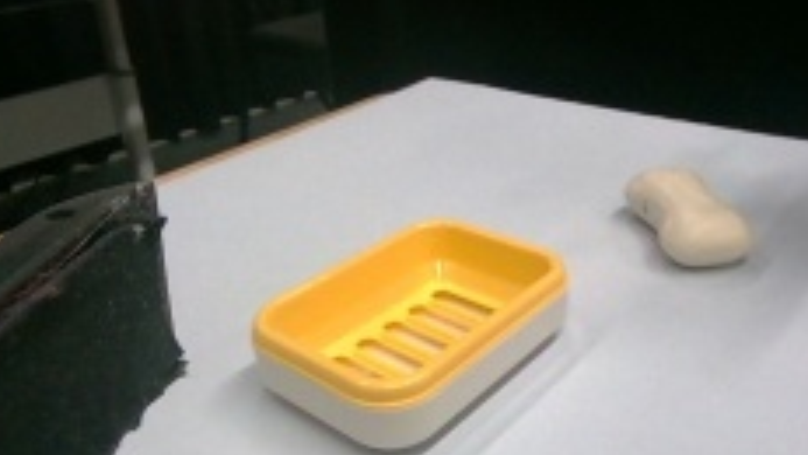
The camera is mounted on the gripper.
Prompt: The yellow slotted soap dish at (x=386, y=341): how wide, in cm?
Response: About 13.4 cm.

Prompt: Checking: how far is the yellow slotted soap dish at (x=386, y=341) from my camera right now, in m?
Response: About 0.347 m.

